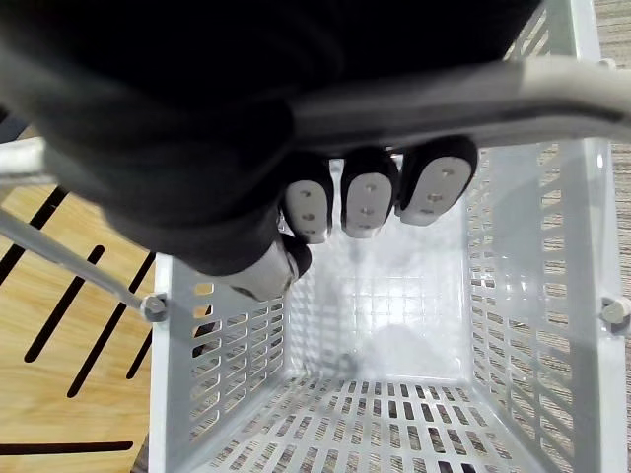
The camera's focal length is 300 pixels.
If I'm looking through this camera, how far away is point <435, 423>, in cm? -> 25.9 cm
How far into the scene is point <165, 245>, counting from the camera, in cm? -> 6.9 cm
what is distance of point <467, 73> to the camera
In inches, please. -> 2.2 in
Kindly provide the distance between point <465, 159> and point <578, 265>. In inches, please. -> 5.4 in
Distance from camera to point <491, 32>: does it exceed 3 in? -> no
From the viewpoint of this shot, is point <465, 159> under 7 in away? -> yes
